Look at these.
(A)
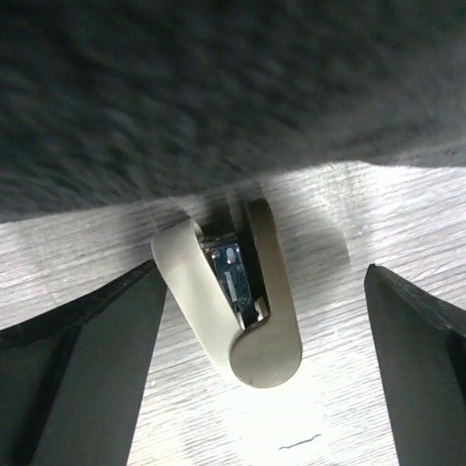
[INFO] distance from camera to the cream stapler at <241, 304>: 14 cm.
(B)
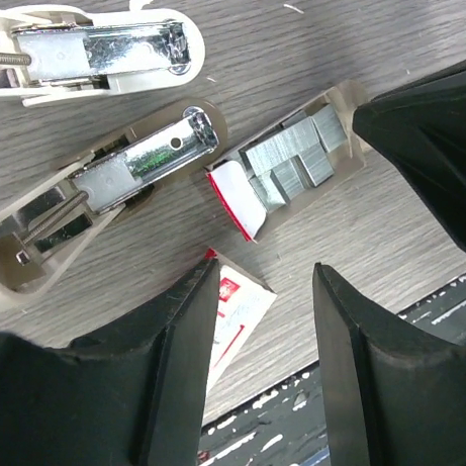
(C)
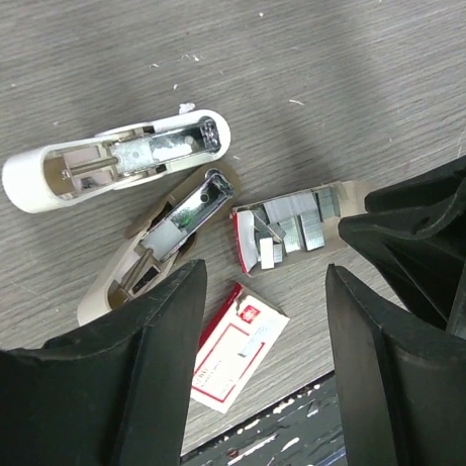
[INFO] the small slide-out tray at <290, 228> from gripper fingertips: 9 cm.
